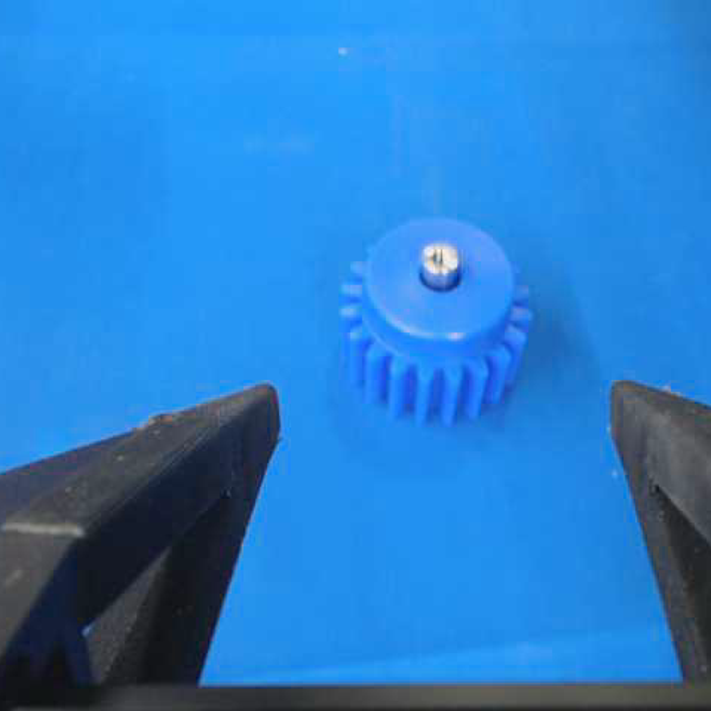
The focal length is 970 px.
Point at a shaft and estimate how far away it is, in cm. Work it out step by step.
Pixel: (437, 264)
Endpoints: (420, 266), (460, 266)
Span in the image = 460 - 420 = 40 px
Physical span ≈ 1.3 cm
Depth = focal length · physical span / span in the image = 970 · 1.3 / 40 = 31.5 cm
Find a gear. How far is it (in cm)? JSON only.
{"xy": [434, 327], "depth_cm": 29.9}
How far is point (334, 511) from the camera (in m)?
0.308
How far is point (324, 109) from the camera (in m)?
0.404
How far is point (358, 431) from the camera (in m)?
0.325
